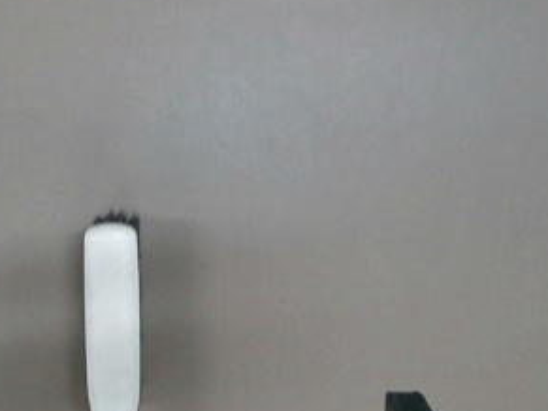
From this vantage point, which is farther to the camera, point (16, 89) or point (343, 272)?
point (343, 272)

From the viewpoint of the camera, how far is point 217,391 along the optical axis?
58.0 cm

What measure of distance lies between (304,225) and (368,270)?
0.204 ft

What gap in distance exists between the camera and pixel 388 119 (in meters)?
0.580

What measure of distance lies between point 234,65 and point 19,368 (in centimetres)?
28.7

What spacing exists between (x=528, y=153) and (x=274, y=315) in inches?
9.45

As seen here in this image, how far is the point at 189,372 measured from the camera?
576 millimetres

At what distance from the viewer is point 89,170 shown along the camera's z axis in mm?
554

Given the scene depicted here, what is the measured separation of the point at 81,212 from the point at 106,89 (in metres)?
0.096

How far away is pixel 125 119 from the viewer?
1.819ft

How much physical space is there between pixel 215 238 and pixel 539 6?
12.53 inches

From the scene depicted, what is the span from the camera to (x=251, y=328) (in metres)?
0.579

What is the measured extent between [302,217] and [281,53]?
0.129 metres

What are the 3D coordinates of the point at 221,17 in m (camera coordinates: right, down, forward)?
(-0.041, -0.146, 0.558)

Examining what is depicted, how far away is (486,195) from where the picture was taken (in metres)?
0.594

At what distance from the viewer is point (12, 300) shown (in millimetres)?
555

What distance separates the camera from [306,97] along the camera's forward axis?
57.0 centimetres

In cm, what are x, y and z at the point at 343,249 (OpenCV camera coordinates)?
(5.4, 3.4, 58.3)

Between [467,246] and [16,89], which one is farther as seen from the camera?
[467,246]

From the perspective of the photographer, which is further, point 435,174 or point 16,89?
point 435,174

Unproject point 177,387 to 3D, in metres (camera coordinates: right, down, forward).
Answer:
(-0.075, 0.140, 0.576)
